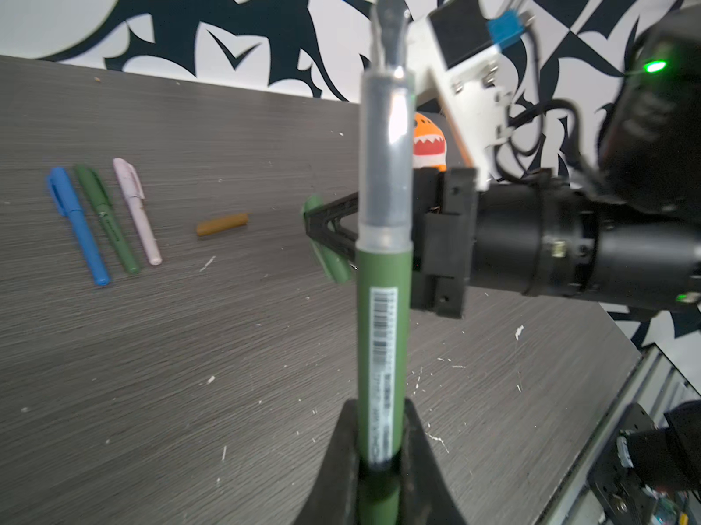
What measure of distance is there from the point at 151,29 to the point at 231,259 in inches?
14.91

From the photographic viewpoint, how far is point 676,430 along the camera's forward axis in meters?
0.323

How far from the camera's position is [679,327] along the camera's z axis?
0.526m

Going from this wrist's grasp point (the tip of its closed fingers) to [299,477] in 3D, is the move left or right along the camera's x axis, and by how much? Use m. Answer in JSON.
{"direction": "left", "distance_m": 0.050}

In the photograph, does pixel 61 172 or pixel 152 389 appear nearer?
pixel 152 389

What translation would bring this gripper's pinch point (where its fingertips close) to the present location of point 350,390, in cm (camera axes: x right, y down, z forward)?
(-0.6, 7.8, 22.0)

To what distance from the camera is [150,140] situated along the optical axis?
40.1cm

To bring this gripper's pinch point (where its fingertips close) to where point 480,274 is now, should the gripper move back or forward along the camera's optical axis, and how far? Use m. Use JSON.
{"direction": "forward", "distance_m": 0.052}

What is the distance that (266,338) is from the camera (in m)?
0.316

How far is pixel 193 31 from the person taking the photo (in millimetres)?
478

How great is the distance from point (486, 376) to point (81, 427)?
0.406 meters

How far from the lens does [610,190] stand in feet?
0.388

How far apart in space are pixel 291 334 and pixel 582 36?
2.608 ft

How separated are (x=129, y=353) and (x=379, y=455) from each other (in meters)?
0.282

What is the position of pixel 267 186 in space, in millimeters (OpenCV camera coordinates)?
(-117, -104, 431)

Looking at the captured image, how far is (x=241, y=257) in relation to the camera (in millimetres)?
356

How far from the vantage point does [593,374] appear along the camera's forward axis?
0.454 metres

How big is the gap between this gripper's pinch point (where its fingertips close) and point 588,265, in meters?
0.121

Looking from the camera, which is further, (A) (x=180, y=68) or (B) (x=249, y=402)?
(A) (x=180, y=68)

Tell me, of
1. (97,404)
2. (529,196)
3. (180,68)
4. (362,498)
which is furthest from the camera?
(180,68)

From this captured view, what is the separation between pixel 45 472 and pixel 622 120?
37.5cm

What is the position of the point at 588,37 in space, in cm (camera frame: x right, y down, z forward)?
(49.8, -44.0, 55.4)

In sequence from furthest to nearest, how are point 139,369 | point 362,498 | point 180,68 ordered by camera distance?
point 180,68 > point 139,369 > point 362,498

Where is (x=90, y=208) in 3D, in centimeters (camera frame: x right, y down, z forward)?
(-26.6, -5.3, 32.6)

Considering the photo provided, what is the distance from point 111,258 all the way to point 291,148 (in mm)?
290

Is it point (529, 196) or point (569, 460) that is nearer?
point (529, 196)

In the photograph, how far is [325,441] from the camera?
28.3 centimetres
